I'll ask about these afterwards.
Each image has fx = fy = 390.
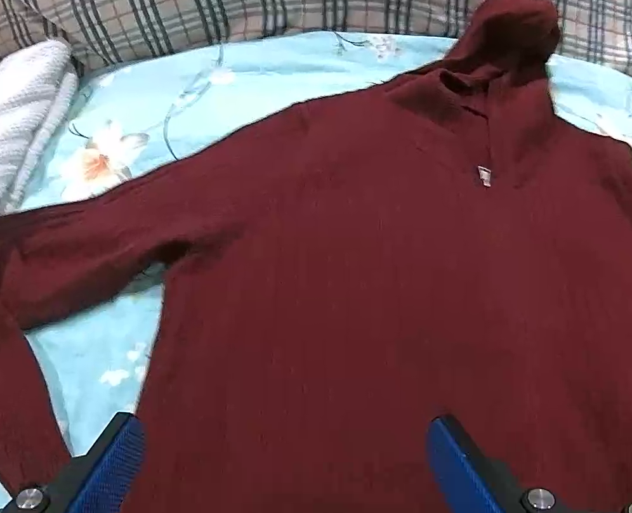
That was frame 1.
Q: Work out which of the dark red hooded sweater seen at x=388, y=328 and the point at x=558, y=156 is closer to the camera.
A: Going with the dark red hooded sweater seen at x=388, y=328.
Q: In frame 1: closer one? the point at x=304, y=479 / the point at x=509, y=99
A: It looks like the point at x=304, y=479 is nearer.
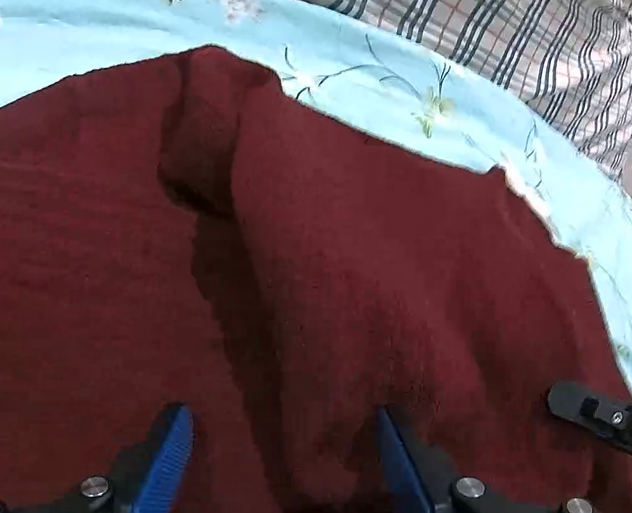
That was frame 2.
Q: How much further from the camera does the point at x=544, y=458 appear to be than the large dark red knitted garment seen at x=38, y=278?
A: 35 mm behind.
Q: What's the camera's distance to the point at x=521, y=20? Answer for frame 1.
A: I'd estimate 326 mm.
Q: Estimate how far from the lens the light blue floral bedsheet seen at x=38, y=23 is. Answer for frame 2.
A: 173 mm, roughly.
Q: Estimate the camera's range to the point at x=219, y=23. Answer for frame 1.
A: The depth is 415 mm.
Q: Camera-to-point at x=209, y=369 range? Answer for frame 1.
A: Estimated at 181 mm.
